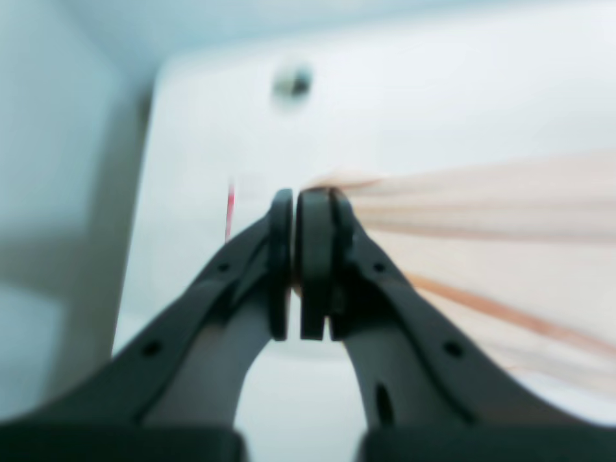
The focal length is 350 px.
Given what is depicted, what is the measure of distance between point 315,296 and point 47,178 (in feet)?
1.99

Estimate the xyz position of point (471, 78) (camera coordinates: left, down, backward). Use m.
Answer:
(-0.216, -0.201, -0.466)

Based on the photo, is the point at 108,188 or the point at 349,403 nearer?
the point at 349,403

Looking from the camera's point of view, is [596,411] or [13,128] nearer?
[596,411]

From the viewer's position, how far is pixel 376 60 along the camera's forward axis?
1.692ft

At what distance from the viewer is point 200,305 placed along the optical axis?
72mm

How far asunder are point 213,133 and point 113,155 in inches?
9.38

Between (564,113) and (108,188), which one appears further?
(108,188)

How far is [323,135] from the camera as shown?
0.49 metres

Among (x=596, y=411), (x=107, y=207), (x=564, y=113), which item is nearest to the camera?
(x=596, y=411)

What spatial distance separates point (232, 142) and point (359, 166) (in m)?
0.20

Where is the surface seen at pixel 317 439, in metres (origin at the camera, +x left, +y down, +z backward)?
(-0.010, 0.214, -0.359)

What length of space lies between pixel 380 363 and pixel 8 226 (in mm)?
599

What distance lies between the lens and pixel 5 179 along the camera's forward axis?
0.48 m

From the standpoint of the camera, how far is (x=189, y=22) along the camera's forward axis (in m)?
0.54

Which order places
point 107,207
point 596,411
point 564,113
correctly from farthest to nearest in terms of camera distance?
point 107,207 > point 564,113 > point 596,411

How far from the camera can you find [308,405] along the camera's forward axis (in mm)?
373

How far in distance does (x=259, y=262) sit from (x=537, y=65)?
1.708 ft

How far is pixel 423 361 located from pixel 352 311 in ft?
0.11

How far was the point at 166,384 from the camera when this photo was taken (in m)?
0.06

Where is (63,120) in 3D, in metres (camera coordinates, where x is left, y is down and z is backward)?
(0.387, -0.175, -0.555)

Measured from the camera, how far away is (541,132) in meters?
0.42

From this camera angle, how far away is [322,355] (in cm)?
38.9
